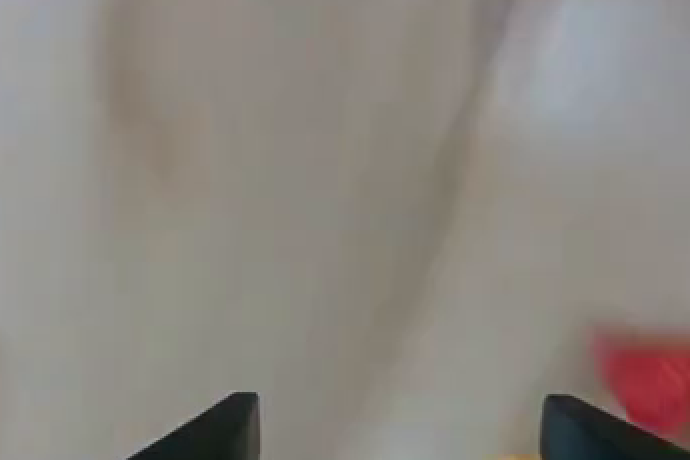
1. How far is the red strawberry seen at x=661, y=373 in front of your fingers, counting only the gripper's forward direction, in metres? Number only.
0.090
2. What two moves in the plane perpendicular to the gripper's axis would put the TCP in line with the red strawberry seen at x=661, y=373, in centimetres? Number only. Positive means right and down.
[9.1, 3.4]
